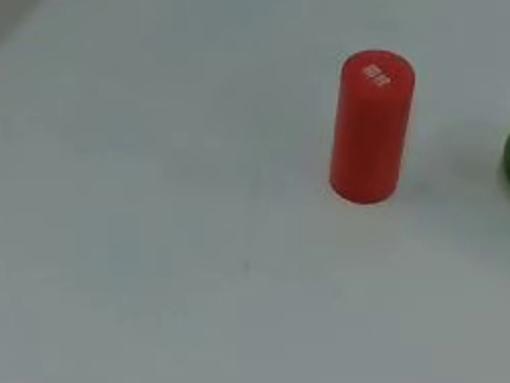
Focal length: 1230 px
Operator: I'd like to know the width of the red cylinder. Measure in centimeters. Answer in JSON.
Robot: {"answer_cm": 2.7}
Operator: what depth is the red cylinder at
Measure in centimeters. Answer in JSON.
Robot: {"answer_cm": 47.2}
